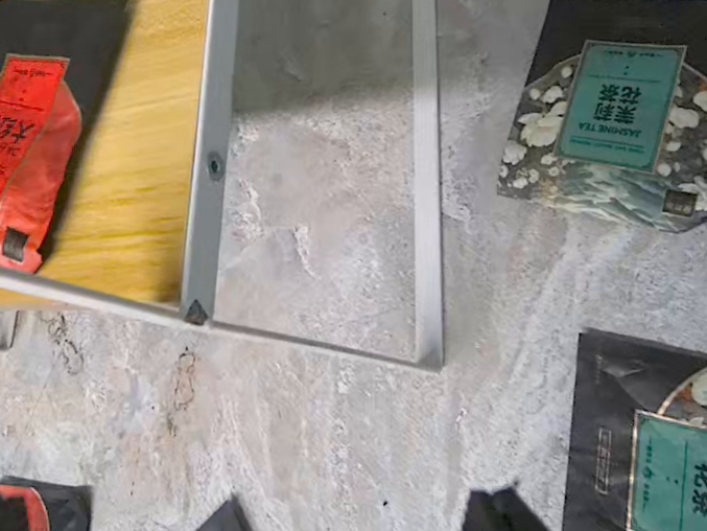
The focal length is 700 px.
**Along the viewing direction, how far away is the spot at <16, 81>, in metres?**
0.220 m

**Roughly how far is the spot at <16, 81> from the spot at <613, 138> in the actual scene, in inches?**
8.8 in

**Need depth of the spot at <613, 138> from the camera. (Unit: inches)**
11.4 in

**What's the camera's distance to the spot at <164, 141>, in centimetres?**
18.8 cm

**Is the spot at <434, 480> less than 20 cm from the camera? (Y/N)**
N

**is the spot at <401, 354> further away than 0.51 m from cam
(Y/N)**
N

